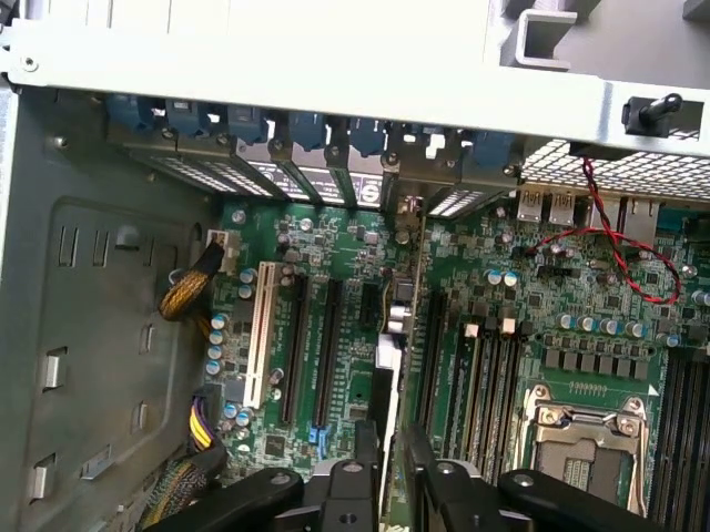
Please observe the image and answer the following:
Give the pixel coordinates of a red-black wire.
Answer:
[622, 259]

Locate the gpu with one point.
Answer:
(391, 333)

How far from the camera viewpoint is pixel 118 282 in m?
0.181

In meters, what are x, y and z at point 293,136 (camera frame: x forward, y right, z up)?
(0.145, -0.020, 0.045)

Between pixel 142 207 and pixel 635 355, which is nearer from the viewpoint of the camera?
pixel 142 207

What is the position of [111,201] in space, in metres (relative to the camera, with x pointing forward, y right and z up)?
(0.169, -0.095, 0.027)

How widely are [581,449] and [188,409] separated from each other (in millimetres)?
235

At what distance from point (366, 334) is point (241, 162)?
13.5cm

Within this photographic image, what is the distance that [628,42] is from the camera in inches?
10.49

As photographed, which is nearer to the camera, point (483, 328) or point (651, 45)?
point (483, 328)

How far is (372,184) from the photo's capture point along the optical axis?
10.43 inches

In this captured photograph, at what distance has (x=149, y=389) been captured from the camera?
0.719 feet

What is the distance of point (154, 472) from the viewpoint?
23.5 cm

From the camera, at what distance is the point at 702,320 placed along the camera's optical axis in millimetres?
255

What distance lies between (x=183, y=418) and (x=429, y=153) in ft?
0.688

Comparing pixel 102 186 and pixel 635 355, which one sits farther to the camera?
pixel 635 355

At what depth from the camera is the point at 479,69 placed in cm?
11.1

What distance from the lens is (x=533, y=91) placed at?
111mm

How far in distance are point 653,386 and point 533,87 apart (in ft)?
0.750
